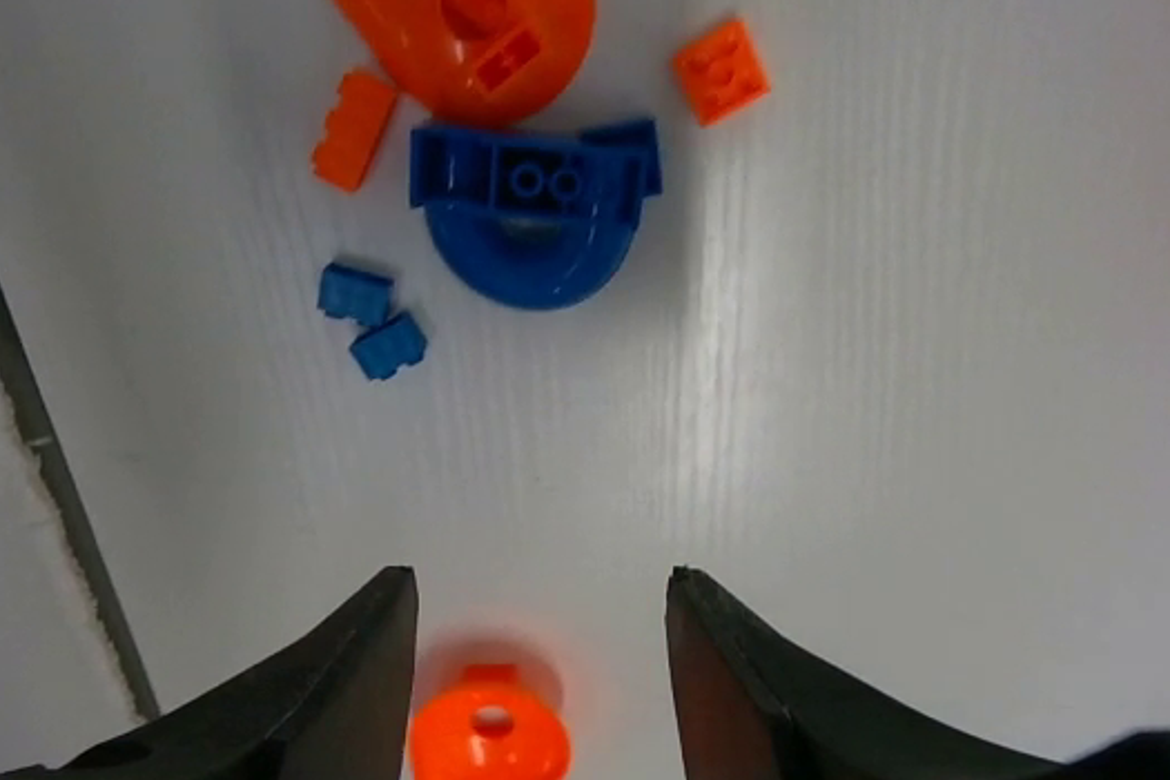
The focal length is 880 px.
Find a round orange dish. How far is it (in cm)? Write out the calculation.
Location: (473, 5)
Edge pixels: (351, 21), (593, 21)
Span in pixels = 593 - 351 = 242 px
Physical span ≈ 5.0 cm
Distance = focal length * physical span / span in pixels = 880 * 5.0 / 242 = 18.2 cm
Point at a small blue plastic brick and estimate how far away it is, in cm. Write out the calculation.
Location: (384, 351)
Edge pixels: (361, 365), (419, 333)
Span in pixels = sqrt((419 - 361)^2 + (365 - 333)^2) = 66 px
Physical span ≈ 1.6 cm
Distance = focal length * physical span / span in pixels = 880 * 1.6 / 66 = 21.3 cm
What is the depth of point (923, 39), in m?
0.181
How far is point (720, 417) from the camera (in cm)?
22.1
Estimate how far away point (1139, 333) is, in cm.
20.8
